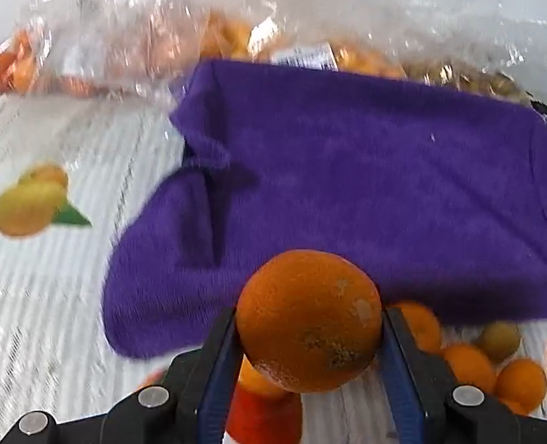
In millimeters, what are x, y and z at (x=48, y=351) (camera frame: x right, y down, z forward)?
(-119, 68, 185)

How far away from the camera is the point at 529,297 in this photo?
215 mm

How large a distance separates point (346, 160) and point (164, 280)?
0.572 ft

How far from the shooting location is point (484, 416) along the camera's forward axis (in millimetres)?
66

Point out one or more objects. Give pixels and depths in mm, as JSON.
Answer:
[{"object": "purple towel", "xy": [383, 205], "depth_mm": 275}]

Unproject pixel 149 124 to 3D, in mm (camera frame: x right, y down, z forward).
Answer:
(-98, -76, 307)

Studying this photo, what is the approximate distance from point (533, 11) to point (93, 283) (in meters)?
0.565

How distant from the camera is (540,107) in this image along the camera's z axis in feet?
1.357

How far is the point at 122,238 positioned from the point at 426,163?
236 millimetres

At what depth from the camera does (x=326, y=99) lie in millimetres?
332

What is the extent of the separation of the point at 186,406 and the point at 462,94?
0.362 meters

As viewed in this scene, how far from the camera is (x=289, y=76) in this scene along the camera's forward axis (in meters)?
0.322

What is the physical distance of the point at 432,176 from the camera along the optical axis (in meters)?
0.303

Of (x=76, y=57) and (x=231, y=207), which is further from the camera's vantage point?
(x=76, y=57)

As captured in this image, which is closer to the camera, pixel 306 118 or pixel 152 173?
pixel 152 173

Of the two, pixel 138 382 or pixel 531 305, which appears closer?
pixel 138 382

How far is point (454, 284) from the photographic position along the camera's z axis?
20.1cm

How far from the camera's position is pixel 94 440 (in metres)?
0.070
